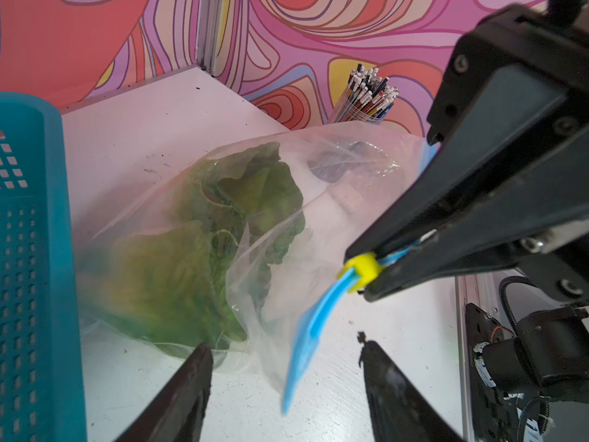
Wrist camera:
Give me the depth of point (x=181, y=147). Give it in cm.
41.8 centimeters
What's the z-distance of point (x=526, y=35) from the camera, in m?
0.094 meters
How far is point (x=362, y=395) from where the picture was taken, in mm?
309 millimeters
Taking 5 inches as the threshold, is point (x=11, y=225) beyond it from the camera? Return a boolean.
True
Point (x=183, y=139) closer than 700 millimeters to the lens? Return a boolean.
True
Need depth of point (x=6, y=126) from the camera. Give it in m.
0.232 meters
